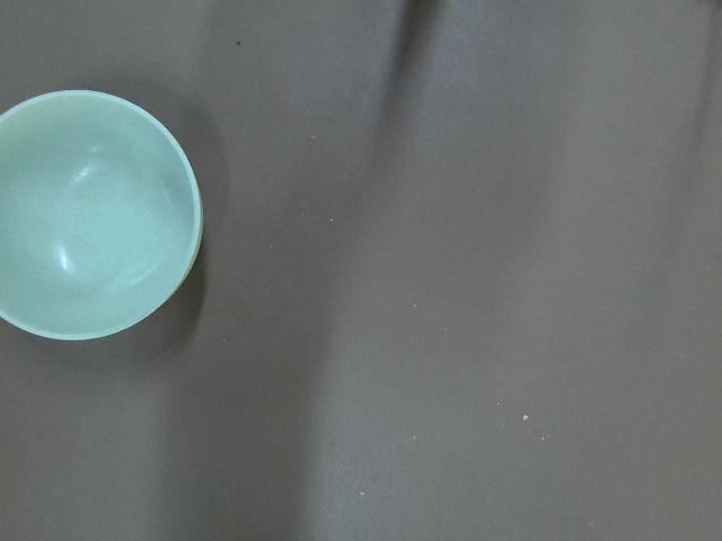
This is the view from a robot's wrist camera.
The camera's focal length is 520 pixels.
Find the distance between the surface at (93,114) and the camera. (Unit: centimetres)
29.5
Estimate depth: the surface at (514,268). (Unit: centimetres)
33.8
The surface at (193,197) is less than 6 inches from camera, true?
no
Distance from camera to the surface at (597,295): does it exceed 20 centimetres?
yes
